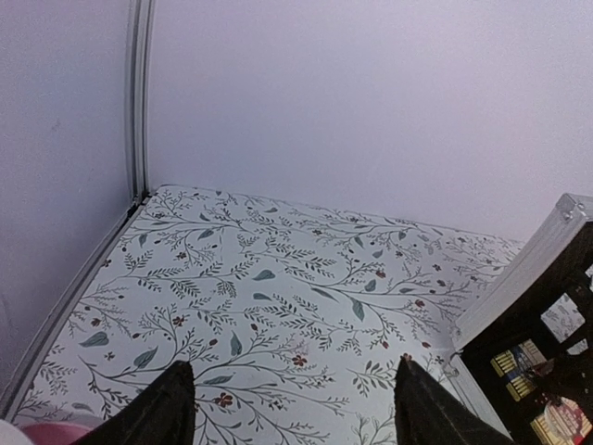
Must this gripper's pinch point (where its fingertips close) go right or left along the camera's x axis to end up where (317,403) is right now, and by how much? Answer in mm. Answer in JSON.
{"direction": "right", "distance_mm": 23}

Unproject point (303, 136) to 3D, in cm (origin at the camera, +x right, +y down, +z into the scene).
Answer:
(1.7, -13.9, 52.6)

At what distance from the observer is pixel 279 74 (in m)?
0.47

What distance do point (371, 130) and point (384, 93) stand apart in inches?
2.71

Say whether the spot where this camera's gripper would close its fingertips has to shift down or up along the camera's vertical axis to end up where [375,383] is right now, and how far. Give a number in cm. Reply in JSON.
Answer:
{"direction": "down", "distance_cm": 12.3}

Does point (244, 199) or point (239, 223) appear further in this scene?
point (244, 199)

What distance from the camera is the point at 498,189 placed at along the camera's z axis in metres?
0.57

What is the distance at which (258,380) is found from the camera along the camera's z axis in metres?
0.28

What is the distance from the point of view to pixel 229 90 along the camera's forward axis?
19.05 inches

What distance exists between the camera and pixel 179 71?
0.46m

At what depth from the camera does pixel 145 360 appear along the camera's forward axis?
0.27 meters

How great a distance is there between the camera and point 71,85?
309mm

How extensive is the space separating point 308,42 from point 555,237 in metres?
0.43

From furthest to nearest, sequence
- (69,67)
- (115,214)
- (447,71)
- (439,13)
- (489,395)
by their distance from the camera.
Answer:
(115,214)
(447,71)
(439,13)
(69,67)
(489,395)

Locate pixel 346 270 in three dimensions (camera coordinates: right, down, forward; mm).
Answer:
(76, 75, 450)

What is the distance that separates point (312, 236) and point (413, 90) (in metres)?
0.30

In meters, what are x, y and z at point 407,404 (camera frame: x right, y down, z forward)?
(0.034, 0.056, 0.080)

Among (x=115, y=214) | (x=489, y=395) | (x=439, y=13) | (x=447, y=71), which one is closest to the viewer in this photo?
(x=489, y=395)

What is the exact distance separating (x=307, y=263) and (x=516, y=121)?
487 millimetres

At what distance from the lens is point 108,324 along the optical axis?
0.29 metres

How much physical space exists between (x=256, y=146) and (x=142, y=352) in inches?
14.90

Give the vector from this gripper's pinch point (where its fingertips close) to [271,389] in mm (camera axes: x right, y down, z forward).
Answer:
(-21, 114, 182)

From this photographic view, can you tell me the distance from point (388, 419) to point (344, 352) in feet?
0.30

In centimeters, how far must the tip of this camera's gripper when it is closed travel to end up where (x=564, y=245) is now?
24.0

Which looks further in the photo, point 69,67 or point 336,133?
point 336,133

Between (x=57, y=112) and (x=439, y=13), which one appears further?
(x=439, y=13)

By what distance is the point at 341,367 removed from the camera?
310mm
